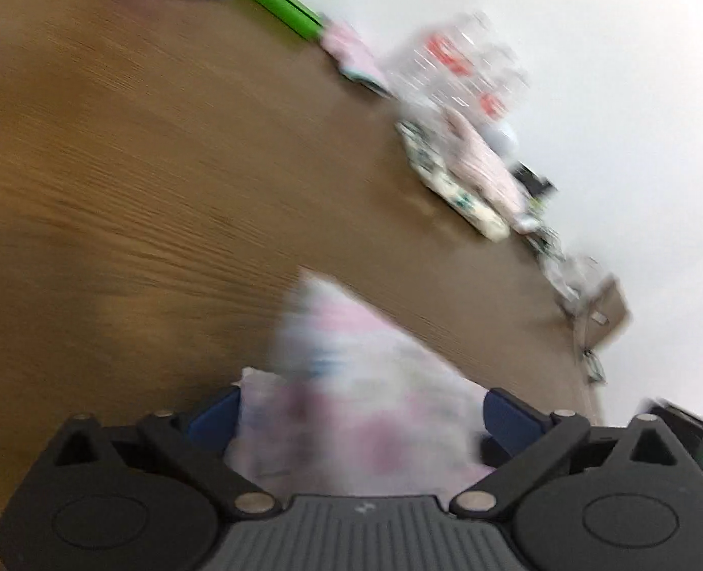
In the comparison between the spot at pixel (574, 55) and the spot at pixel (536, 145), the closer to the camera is the spot at pixel (574, 55).
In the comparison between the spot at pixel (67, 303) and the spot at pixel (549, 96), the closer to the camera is the spot at pixel (67, 303).
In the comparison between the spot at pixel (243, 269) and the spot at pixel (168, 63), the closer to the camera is the spot at pixel (243, 269).
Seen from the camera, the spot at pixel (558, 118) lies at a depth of 27 inches.
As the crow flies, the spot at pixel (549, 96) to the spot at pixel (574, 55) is 4 inches.
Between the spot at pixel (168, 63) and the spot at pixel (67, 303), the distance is 8 inches.
